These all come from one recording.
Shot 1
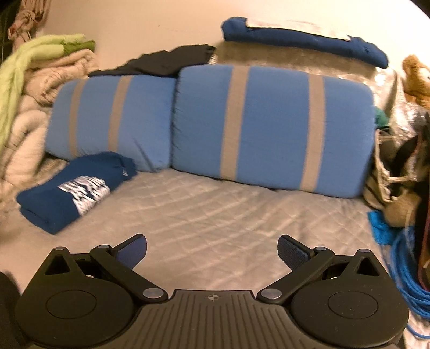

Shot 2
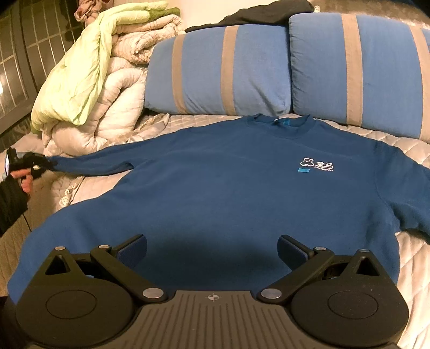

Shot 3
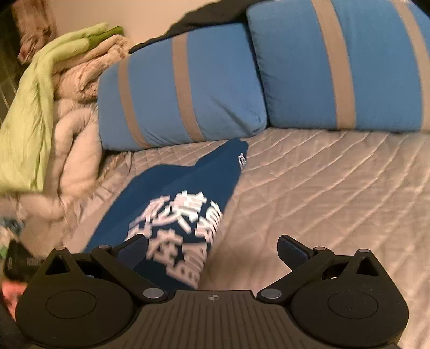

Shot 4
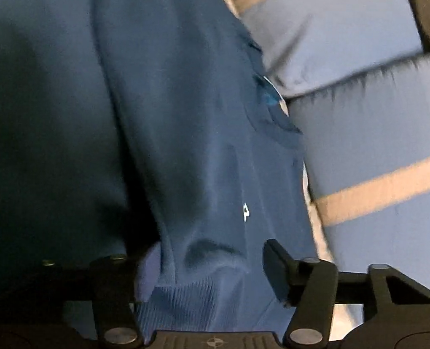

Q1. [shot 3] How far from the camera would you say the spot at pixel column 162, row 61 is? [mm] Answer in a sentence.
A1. The distance from the camera to the spot at pixel column 162, row 61 is 468 mm.

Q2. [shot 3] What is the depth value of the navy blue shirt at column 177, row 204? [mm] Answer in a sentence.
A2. From where the picture was taken, the navy blue shirt at column 177, row 204 is about 259 mm away.

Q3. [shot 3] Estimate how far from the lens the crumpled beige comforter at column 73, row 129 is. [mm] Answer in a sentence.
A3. Measured from the camera, the crumpled beige comforter at column 73, row 129 is 549 mm away.

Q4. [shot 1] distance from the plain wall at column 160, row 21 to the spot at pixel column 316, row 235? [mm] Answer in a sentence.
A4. The straight-line distance between the plain wall at column 160, row 21 and the spot at pixel column 316, row 235 is 1068 mm.

